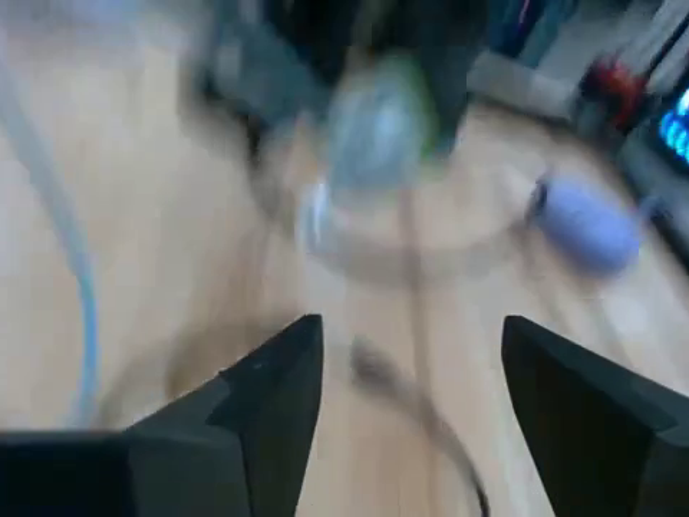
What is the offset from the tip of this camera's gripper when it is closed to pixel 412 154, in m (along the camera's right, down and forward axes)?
(0.005, -0.052, 0.041)

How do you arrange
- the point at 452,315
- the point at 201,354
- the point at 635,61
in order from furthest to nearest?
the point at 635,61 > the point at 452,315 > the point at 201,354

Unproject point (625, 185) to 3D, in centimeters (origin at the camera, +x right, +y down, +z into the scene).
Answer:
(36.0, -9.3, 57.7)

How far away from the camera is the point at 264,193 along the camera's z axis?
1.190 ft

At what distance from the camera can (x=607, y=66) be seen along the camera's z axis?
8.956 ft

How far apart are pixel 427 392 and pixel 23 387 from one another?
0.645ft

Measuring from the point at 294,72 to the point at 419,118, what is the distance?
0.215 feet

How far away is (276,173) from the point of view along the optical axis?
0.39 metres

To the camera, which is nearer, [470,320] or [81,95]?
[470,320]

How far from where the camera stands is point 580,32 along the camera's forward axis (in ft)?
11.34

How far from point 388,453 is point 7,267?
0.714 ft

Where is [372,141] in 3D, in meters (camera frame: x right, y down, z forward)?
(0.009, -0.037, 0.149)

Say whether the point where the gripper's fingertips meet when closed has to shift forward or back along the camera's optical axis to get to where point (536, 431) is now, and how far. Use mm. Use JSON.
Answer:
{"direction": "back", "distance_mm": 21}

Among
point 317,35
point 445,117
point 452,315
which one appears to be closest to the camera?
point 445,117

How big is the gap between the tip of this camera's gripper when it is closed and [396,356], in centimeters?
17.9

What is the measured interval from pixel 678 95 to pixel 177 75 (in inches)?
134.09

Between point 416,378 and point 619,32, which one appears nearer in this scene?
point 416,378

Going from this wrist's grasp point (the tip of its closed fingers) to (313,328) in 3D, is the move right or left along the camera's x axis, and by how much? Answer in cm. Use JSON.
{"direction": "left", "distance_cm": 2.3}

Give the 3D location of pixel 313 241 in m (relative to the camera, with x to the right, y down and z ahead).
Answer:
(-0.021, -0.012, 0.337)

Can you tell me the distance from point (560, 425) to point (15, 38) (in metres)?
0.52

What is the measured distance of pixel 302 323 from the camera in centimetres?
9.9

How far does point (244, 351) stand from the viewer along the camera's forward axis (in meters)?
0.26

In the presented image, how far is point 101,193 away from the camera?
1.021 feet

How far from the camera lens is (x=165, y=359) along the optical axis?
239mm

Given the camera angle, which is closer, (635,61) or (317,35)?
(317,35)

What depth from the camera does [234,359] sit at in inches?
9.82

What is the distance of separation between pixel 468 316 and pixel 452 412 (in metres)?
0.08
